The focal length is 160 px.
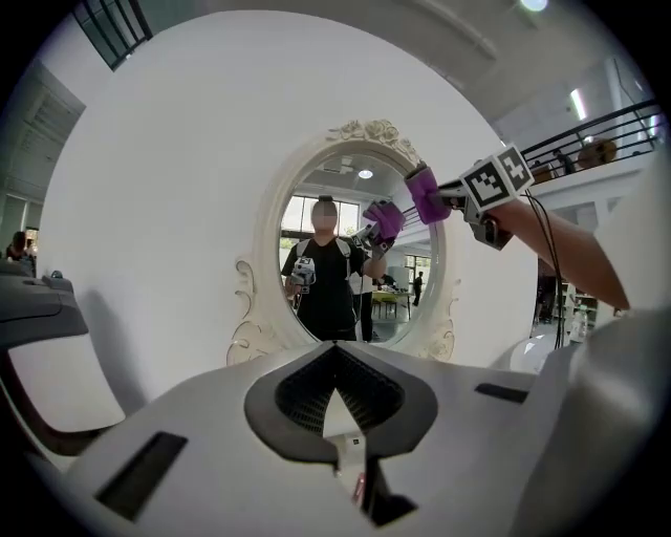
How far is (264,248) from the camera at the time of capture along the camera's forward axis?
1.001ft

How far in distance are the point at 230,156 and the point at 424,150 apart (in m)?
0.55

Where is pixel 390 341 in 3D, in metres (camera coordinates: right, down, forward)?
(0.157, 0.211, 0.408)

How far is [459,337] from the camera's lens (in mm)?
432

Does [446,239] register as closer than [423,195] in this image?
No

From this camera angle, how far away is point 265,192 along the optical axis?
0.31 m

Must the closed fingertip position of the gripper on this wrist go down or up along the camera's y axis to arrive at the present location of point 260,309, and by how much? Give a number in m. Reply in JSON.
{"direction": "down", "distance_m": 0.037}

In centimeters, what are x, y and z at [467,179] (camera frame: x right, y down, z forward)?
(19.0, -12.5, 17.1)

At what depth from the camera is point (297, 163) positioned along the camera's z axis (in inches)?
12.67

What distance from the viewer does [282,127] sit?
1.036 feet

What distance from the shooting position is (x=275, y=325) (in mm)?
309

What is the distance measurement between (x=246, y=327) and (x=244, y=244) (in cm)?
17.4

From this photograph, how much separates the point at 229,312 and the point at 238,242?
0.484ft

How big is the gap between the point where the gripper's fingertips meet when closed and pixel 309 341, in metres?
0.26

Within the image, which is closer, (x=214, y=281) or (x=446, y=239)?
(x=214, y=281)

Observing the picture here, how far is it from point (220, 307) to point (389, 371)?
1.151 feet

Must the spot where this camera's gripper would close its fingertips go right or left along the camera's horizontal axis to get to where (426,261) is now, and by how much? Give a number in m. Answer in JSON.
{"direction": "right", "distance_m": 0.268}

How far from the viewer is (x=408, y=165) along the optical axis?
1.323 feet

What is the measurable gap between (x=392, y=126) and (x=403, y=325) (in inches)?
23.13

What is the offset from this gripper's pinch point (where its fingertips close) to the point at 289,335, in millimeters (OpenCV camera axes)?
(-103, 93, 205)

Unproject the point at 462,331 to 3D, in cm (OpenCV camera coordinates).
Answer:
(44.0, 22.5, 43.5)

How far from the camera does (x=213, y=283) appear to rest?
11.30 inches

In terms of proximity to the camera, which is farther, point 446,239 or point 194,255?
point 446,239

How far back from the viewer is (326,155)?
361mm

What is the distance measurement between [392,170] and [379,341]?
1.639ft
